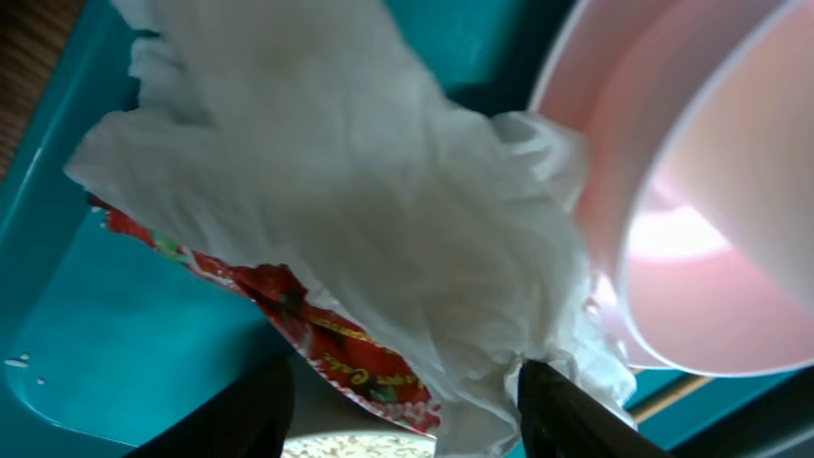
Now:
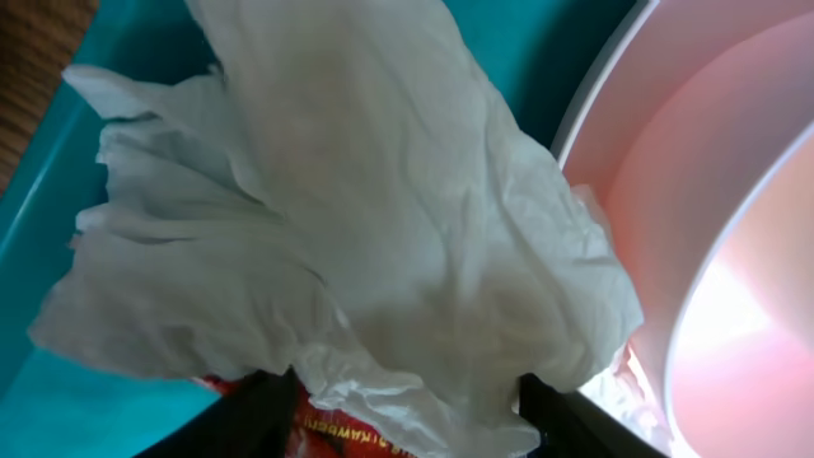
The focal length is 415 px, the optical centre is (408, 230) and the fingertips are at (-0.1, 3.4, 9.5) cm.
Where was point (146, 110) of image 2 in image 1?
[167, 31]
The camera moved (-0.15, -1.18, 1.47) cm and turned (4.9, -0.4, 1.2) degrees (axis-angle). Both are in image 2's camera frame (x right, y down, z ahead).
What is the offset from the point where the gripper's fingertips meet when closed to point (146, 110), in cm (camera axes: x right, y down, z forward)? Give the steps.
In image 1: (167, 31)
Lens distortion: small
With the camera's turn undone = (167, 31) rotated by (-4.9, 0.4, -1.2) degrees = (176, 78)
Disparity in y = 78 - 110 = -32 px
Pixels from centre = 78 - 230 = -152 px
Depth = (focal length * move down - pixels from centre * move ahead) / disparity = (415 * (-1.18) - (-152) * 1.47) / (-32) = (-489.7 - (-223.44)) / (-32) = -266.26 / (-32) = 8.3 cm
Right of the camera = (x - centre x) * depth / focal length = (146 - 408) * 8.3 / 415 = -5.2 cm
Down from the camera = (y - centre y) * depth / focal length = (110 - 230) * 8.3 / 415 = -2.4 cm
From the fingertips = (right, down, depth) - fingertips = (-5.2, -2.4, 8.3) - (-0.1, 3.4, 9.5) = (-5.1, -5.8, -1.2) cm
If I closed now, would that point be between the fingertips? no
